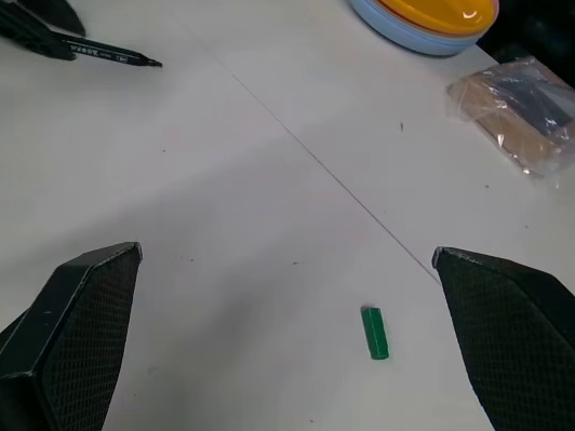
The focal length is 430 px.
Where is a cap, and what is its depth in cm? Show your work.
Pixel: (374, 332)
Edge pixels: (369, 305), (381, 360)
Span in pixels = √((381 − 369)² + (360 − 305)²) = 56 px
Real span ≈ 3.7 cm
Distance from the camera = focal length × real span / span in pixels = 430 × 3.7 / 56 = 28.4 cm
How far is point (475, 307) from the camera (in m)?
0.086
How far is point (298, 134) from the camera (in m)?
0.389
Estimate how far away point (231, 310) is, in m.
0.263
